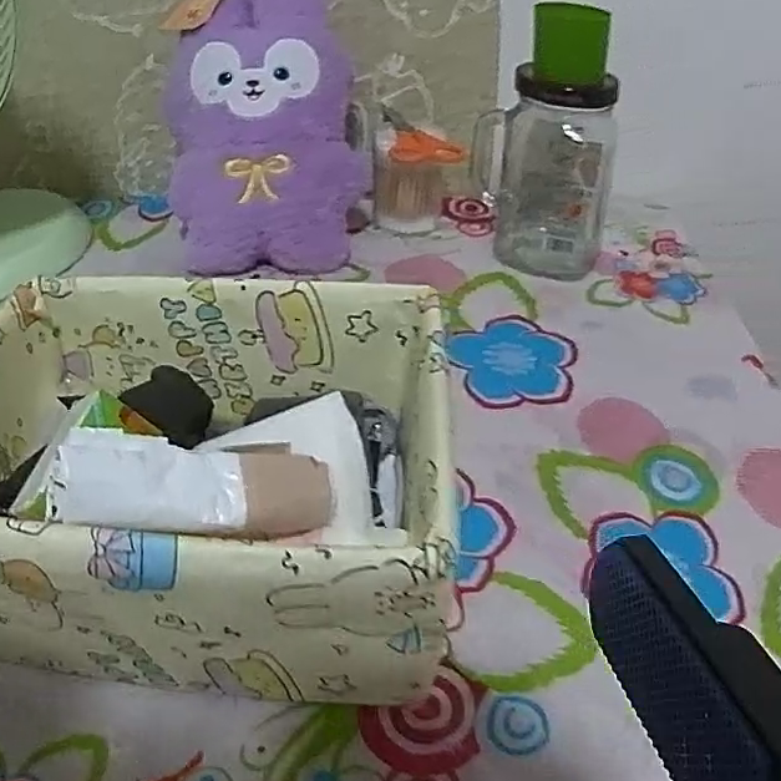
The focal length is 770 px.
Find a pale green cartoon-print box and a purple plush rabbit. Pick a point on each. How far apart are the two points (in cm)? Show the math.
Pale green cartoon-print box: pixel (295, 622), depth ≈ 23.1 cm
Purple plush rabbit: pixel (268, 183), depth ≈ 51.1 cm
Difference in the image plane ≈ 19.0 cm
Depth difference = 51.1 - 23.1 = 28.0 cm
Total distance = √(difference in the image plane² + depth difference²) = √(19.0² + 28.0²) = 33.8 cm
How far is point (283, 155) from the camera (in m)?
0.510
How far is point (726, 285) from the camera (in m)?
0.656
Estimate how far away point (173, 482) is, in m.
0.246
